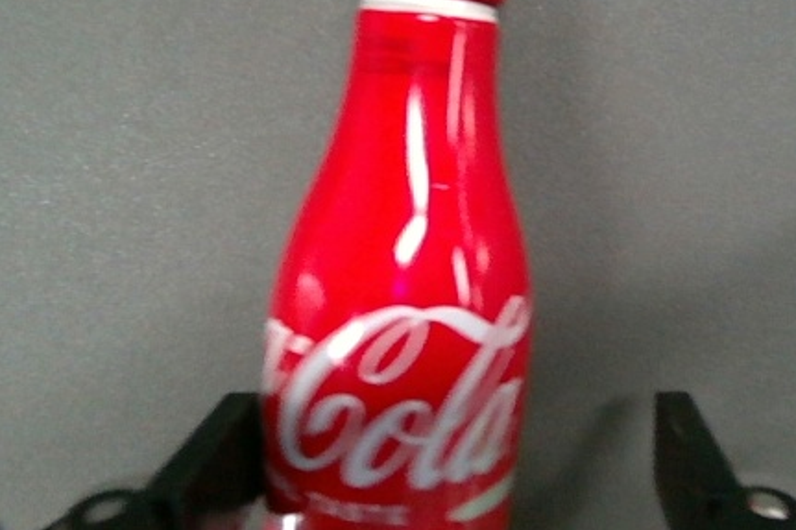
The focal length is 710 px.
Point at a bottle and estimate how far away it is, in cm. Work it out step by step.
Location: (399, 307)
Endpoints: (287, 251), (523, 251)
Span in pixels = 523 - 287 = 236 px
Real span ~ 4.3 cm
Distance = focal length * real span / span in pixels = 710 * 4.3 / 236 = 12.9 cm
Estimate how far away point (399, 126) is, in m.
0.12
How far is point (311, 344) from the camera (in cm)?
12.1
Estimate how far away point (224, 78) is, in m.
0.17
